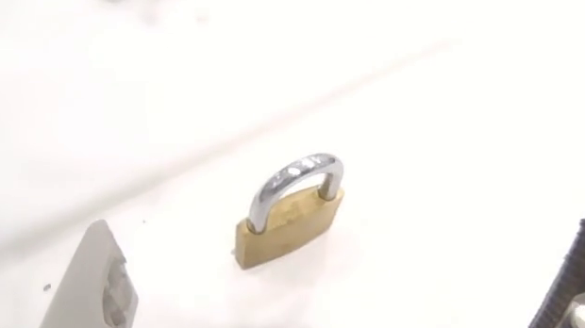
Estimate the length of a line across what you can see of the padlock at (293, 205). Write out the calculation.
Physical span ~ 5.0 cm
Edge pixels: (234, 242), (342, 176)
Apparent span = sqrt((342 - 234)**2 + (242 - 176)**2) = 127 px
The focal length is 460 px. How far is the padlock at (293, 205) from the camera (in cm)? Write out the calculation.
Depth = focal length * physical span / apparent span = 460 * 5.0 / 127 = 18.1 cm
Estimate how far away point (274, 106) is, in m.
0.234
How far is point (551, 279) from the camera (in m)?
0.226
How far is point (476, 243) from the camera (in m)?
0.226
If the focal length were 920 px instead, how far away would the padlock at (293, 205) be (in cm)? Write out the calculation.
Depth = focal length * physical span / apparent span = 920 * 5.0 / 127 = 36.2 cm
